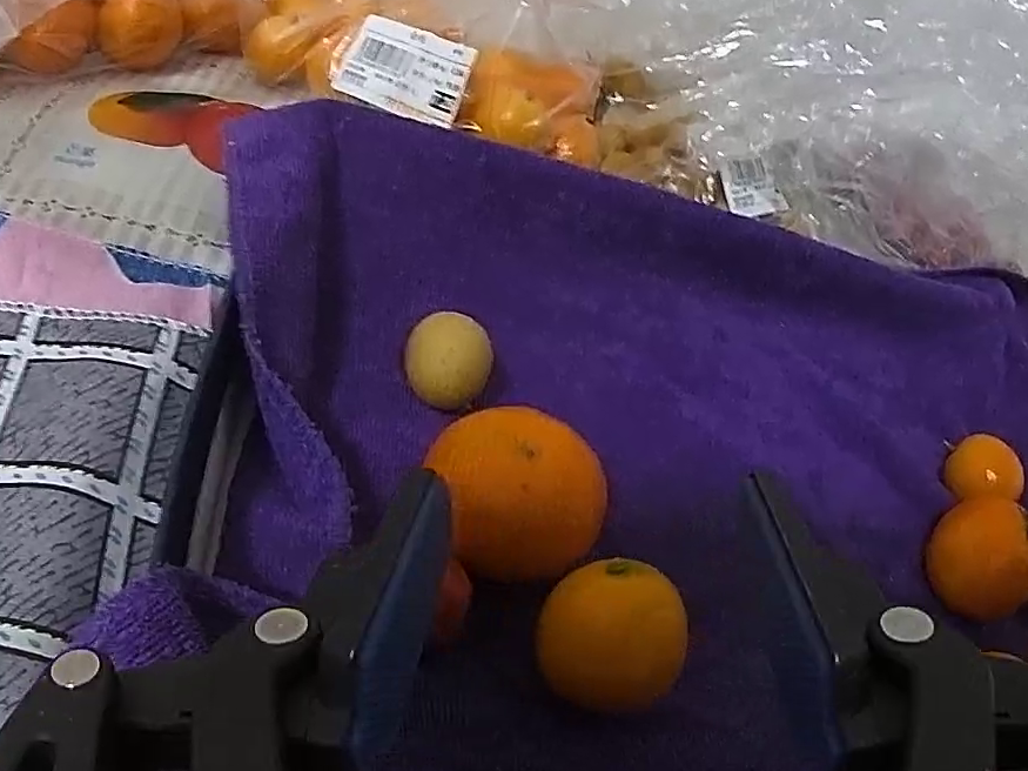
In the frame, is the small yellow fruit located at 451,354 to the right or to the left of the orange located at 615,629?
left
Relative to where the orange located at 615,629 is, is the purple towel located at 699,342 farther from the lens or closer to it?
farther
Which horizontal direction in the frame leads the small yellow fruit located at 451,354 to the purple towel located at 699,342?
right
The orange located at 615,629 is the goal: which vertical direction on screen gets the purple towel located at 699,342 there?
down
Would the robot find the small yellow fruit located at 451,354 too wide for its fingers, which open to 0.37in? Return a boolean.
True
